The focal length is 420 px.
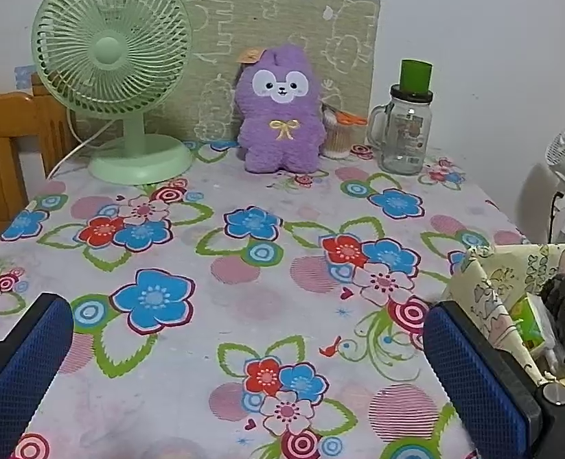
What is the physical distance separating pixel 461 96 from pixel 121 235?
0.691 m

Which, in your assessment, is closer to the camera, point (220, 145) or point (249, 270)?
point (249, 270)

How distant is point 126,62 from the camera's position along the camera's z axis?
0.467 meters

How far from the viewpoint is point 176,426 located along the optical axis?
0.286 meters

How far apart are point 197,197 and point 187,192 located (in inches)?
0.88

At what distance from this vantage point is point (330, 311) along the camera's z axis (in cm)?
40.8

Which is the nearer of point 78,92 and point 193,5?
point 78,92

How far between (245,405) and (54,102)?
620 millimetres

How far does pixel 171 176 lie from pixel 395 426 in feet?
1.578

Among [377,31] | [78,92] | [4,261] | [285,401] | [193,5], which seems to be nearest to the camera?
[285,401]

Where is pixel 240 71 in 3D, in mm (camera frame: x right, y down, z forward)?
(-72, -279, 707)

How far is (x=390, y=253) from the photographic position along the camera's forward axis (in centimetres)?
49.8

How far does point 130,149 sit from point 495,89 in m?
0.727

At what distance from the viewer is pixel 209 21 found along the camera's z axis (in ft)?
2.151

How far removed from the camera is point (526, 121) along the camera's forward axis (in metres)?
0.823

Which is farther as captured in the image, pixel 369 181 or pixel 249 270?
pixel 369 181

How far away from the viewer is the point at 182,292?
41.4 centimetres

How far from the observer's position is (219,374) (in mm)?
333

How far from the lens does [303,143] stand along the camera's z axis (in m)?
0.650

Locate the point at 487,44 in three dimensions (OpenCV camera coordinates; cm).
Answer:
(42.5, -35.7, 72.3)

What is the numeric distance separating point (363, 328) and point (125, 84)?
1.325 feet

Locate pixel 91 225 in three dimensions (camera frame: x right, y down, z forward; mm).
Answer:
(-240, -1, 498)

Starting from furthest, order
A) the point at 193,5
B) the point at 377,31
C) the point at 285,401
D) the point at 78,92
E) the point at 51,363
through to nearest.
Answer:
the point at 377,31 → the point at 193,5 → the point at 78,92 → the point at 285,401 → the point at 51,363
